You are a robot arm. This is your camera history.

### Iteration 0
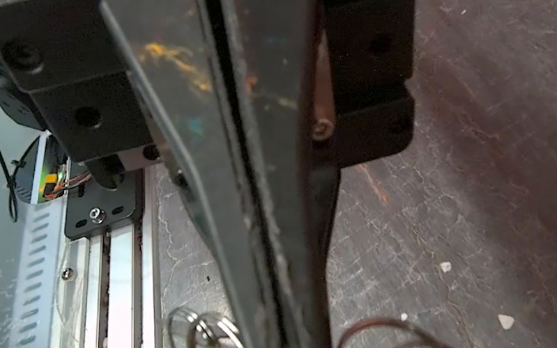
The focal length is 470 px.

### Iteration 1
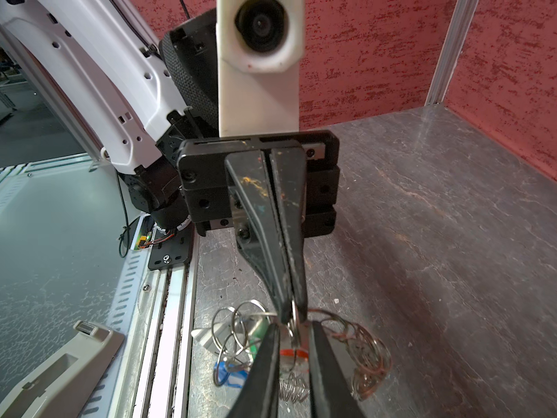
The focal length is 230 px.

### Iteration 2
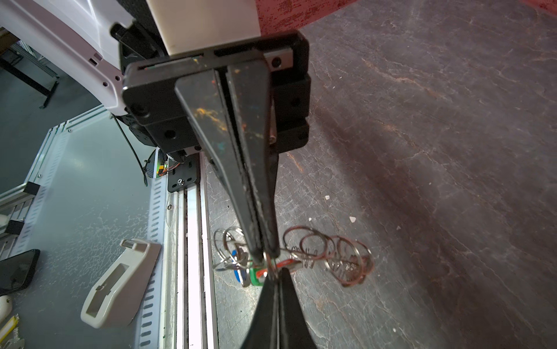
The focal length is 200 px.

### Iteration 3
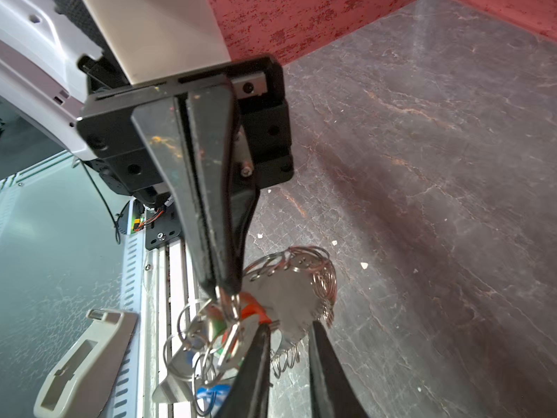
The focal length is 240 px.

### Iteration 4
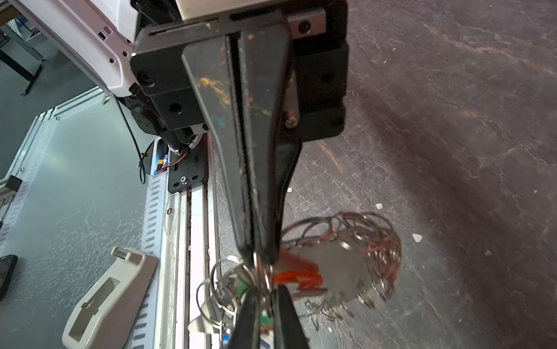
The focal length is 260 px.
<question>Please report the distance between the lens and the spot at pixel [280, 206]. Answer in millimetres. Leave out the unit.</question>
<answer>104</answer>
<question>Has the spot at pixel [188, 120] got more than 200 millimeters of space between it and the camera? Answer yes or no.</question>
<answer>no</answer>
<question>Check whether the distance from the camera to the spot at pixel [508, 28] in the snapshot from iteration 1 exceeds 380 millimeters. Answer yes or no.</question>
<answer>yes</answer>
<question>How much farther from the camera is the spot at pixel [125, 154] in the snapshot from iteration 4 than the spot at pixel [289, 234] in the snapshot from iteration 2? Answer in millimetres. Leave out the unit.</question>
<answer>214</answer>
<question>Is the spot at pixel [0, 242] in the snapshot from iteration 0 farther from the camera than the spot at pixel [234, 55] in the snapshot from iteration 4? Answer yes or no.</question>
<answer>yes</answer>
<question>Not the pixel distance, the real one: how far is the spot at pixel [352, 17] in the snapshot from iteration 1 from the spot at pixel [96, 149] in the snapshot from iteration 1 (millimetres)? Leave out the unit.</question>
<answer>741</answer>
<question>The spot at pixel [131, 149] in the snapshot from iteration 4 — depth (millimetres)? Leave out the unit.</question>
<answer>524</answer>
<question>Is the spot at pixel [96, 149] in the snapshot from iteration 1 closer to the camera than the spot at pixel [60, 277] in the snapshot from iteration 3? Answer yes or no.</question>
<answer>no</answer>
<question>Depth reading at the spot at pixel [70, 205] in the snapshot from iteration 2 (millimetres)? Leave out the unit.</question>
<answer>478</answer>
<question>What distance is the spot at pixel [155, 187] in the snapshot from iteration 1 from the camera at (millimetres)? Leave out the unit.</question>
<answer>373</answer>
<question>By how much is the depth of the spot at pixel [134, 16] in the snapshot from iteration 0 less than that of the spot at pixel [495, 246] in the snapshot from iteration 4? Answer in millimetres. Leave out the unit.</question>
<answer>178</answer>
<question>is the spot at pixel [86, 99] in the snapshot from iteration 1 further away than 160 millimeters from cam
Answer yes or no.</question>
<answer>yes</answer>
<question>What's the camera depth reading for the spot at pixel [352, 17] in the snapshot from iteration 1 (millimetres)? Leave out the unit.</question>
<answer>560</answer>
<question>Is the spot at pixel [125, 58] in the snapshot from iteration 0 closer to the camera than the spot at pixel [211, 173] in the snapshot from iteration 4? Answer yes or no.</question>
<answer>yes</answer>
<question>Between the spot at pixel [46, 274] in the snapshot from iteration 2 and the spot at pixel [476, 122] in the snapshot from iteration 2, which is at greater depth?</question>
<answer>spot at pixel [46, 274] in the snapshot from iteration 2</answer>
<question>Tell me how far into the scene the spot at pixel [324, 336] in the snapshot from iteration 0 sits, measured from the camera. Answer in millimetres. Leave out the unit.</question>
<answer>72</answer>
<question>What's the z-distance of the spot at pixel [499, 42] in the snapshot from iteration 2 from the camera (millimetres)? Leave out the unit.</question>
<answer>360</answer>
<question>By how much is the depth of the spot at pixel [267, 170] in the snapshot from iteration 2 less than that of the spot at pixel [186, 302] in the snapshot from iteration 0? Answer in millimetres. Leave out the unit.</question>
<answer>285</answer>
